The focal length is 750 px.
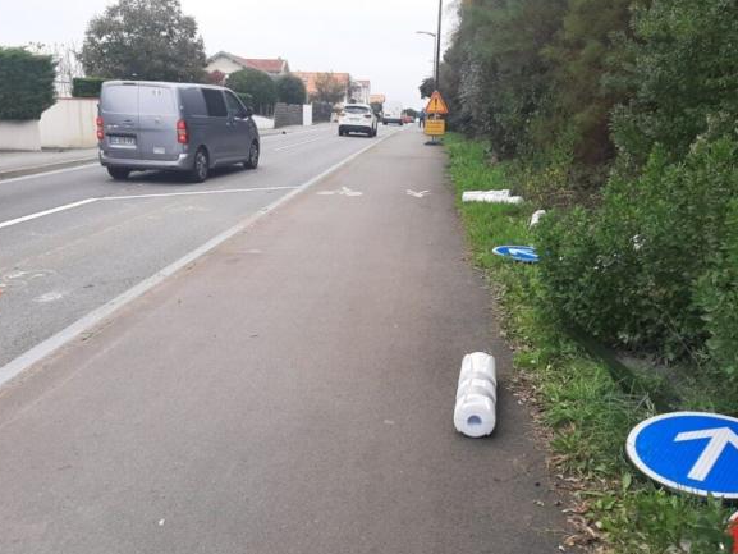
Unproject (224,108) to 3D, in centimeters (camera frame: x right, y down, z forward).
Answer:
(-326, -381, 1696)

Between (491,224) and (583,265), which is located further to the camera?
(491,224)

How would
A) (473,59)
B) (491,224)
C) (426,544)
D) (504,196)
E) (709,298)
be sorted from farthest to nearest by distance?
(473,59) → (504,196) → (491,224) → (709,298) → (426,544)

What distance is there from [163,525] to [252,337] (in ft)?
8.20

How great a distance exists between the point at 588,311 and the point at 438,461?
1.75 m

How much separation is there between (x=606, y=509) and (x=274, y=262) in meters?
5.43

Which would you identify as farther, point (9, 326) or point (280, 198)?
point (280, 198)

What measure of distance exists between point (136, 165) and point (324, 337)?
10839mm

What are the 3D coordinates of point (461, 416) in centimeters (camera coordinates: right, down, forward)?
(49, 74, 398)

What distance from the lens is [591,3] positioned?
936cm

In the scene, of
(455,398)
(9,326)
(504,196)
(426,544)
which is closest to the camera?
(426,544)

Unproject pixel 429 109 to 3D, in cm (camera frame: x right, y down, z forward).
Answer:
(265, -737, 3286)

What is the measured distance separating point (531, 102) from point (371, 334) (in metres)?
10.1

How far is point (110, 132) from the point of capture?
592 inches

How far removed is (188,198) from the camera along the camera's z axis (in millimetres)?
13193

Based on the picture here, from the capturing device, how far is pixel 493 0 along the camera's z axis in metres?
15.7

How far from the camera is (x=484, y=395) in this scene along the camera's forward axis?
4.07 metres

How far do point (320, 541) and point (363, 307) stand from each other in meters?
3.51

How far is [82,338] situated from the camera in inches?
216

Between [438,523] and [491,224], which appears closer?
[438,523]

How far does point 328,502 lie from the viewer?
3.30 meters

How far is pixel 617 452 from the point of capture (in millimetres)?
3636

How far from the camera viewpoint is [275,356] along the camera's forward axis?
5138mm
